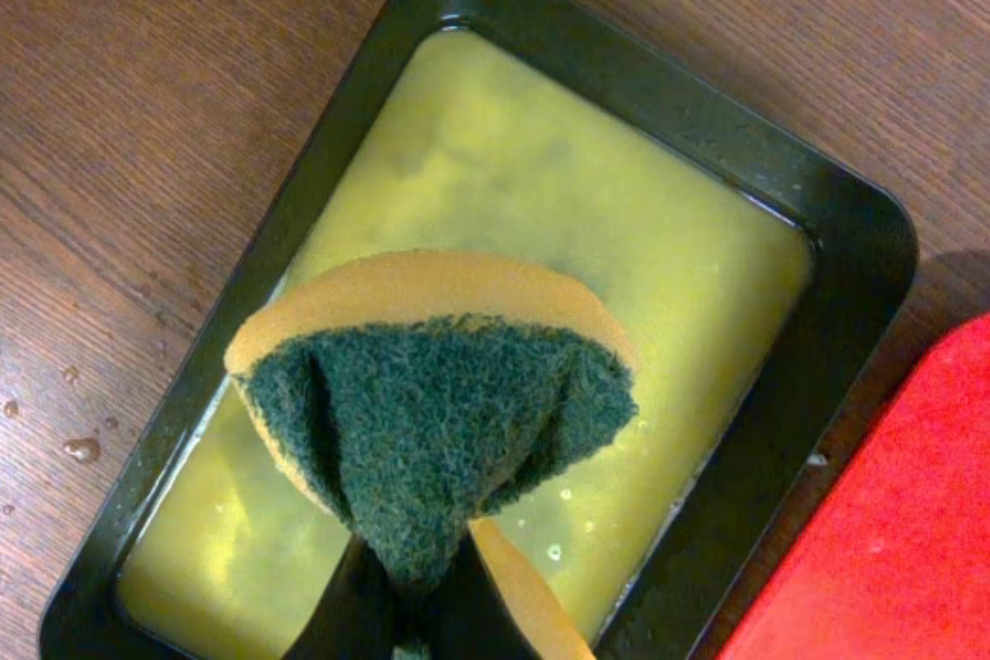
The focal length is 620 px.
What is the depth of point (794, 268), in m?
0.233
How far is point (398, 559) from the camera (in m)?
0.072
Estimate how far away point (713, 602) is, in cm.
19.7
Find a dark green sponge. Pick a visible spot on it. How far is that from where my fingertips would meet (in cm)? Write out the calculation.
Where the fingertips would meet: at (414, 538), depth ≈ 9.5 cm
Dark green sponge: at (430, 413), depth ≈ 7.3 cm
Ahead = object depth - fingertip depth = 7.3 - 9.5 = -2.2 cm
Right of the fingertips ≈ 0.2 cm
Down from the fingertips ≈ -2.3 cm
Distance = sqrt(ahead^2 + right^2 + down^2) = sqrt((-2.2)^2 + 0.2^2 + (-2.3)^2) = 3.2 cm
